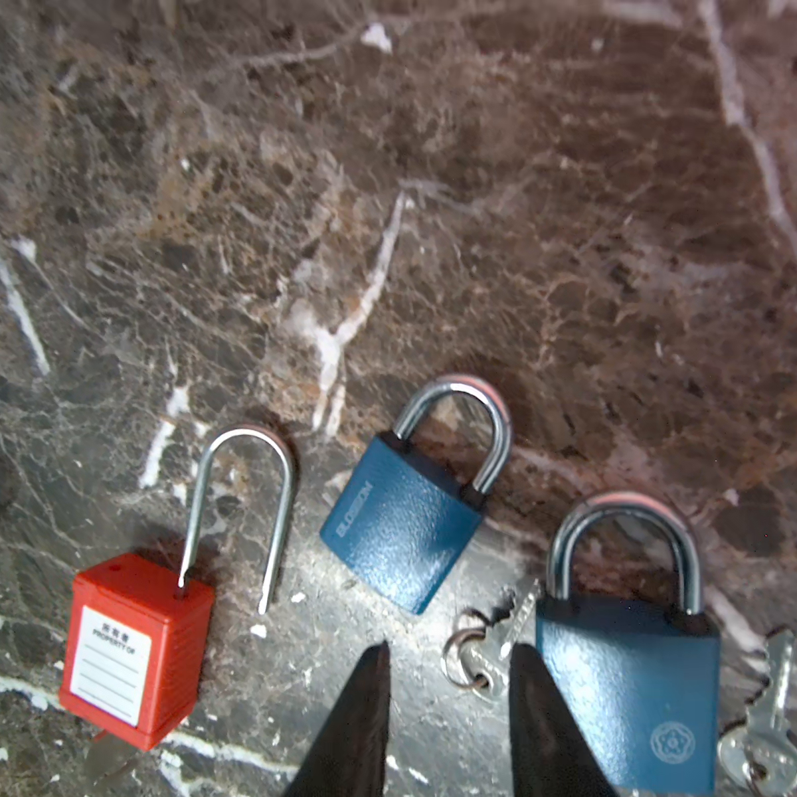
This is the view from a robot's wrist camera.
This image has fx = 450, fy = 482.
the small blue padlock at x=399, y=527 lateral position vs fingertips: 0.011m to the left
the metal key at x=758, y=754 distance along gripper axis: 0.006m
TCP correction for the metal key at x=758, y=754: 0.085m to the right, then 0.043m down
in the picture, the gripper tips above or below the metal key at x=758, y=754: above
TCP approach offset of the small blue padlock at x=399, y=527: 0.035m
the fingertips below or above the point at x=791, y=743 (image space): above
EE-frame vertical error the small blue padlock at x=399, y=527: 0.006m up
